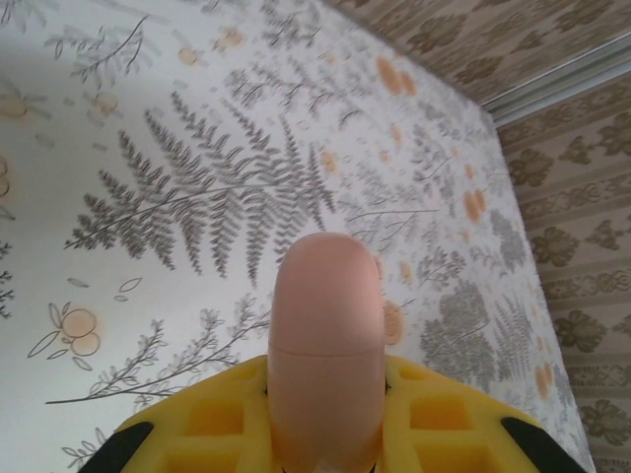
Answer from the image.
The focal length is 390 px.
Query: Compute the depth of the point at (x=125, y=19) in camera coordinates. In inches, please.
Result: 7.0
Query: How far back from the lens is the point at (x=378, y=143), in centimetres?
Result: 32.4
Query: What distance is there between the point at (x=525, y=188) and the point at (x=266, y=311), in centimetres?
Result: 62.5
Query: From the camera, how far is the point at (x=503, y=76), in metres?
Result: 0.594
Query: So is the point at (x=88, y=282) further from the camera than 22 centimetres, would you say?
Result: No.
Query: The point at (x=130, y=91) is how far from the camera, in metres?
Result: 0.169
